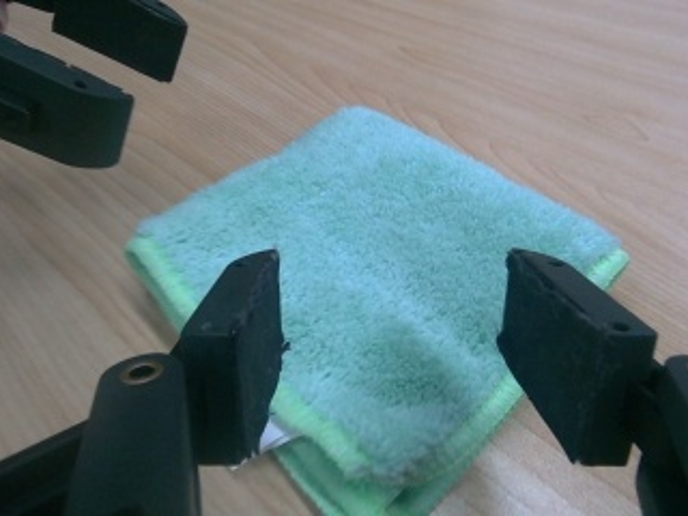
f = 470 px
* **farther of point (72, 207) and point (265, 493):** point (72, 207)
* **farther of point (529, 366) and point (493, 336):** point (493, 336)
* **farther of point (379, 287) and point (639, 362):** point (379, 287)
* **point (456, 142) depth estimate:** 22.8 centimeters
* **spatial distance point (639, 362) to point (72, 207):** 22.8 centimeters
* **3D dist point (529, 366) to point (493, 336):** 5.4 centimeters
